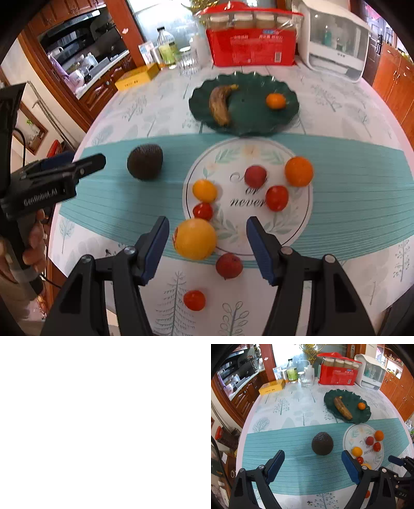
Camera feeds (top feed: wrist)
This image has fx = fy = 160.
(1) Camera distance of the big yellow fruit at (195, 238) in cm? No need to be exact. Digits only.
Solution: 17
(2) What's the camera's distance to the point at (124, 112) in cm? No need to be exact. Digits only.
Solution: 43
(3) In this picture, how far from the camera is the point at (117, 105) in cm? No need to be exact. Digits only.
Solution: 48
